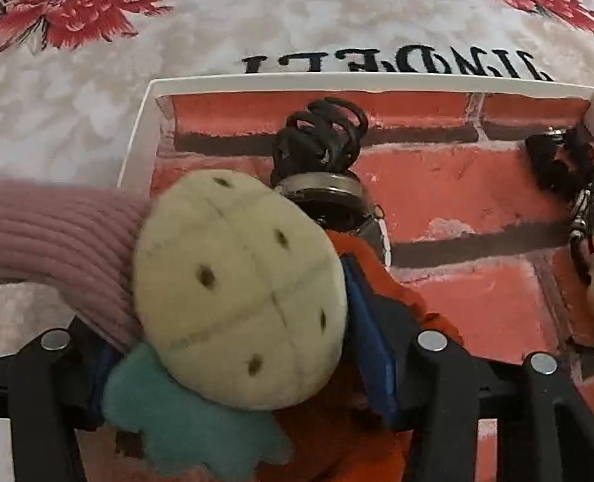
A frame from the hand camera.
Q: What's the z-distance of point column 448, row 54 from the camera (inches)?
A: The depth is 11.4 in.
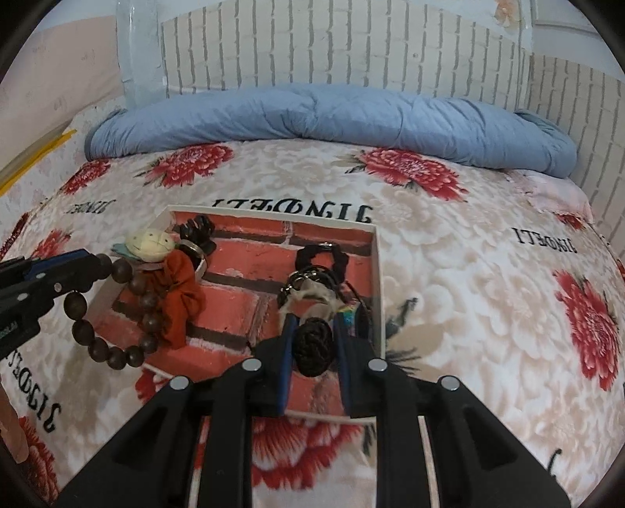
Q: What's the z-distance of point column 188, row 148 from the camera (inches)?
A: The depth is 24.8 in.
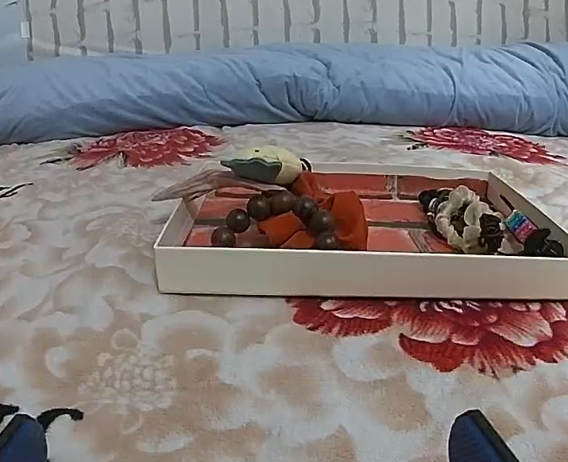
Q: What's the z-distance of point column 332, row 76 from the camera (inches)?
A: The depth is 36.3 in.
